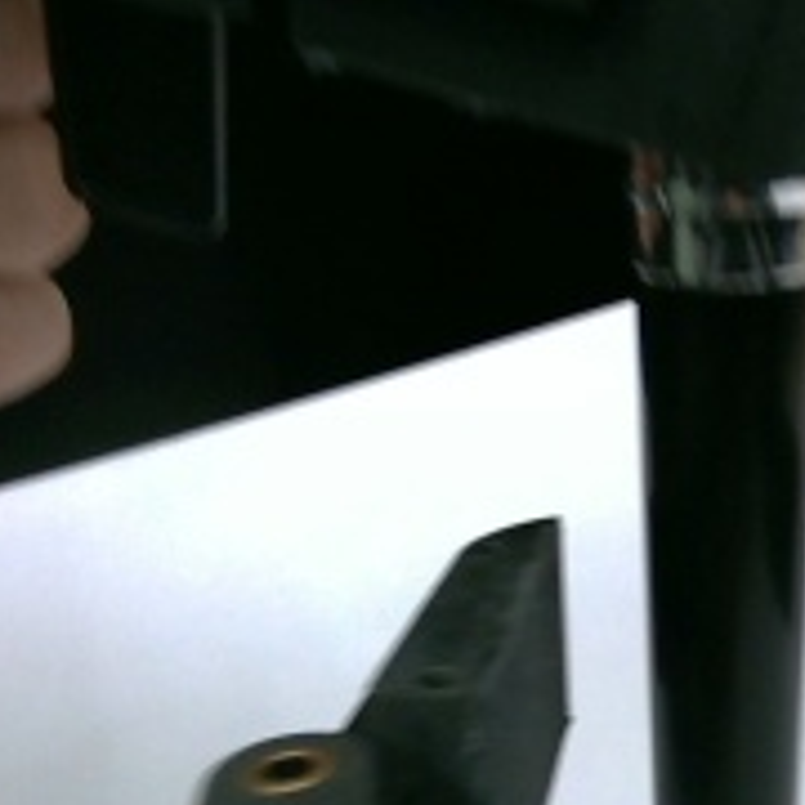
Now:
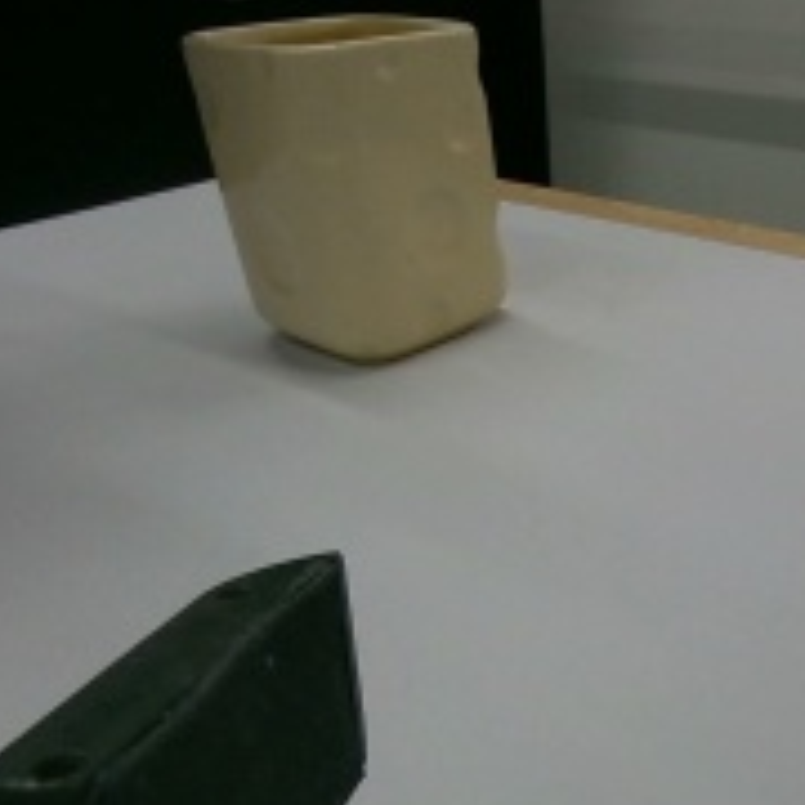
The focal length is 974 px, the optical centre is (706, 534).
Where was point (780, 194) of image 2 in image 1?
out of view
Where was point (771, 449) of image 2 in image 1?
out of view
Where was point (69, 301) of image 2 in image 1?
hidden
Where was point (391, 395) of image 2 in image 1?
out of view
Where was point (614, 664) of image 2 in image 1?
out of view
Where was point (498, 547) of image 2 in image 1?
out of view
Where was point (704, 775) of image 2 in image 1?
out of view
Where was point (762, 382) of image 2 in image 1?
out of view
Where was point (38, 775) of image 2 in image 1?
on the gripper
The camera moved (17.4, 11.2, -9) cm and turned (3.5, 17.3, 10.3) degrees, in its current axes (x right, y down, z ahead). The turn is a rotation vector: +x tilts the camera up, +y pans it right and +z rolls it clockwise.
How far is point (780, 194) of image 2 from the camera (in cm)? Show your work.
Match in image 1: out of view, so can't triangulate
Depth ≈ 161.6 cm
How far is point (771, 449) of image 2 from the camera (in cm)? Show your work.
Match in image 1: out of view, so can't triangulate
Depth ≈ 30.7 cm
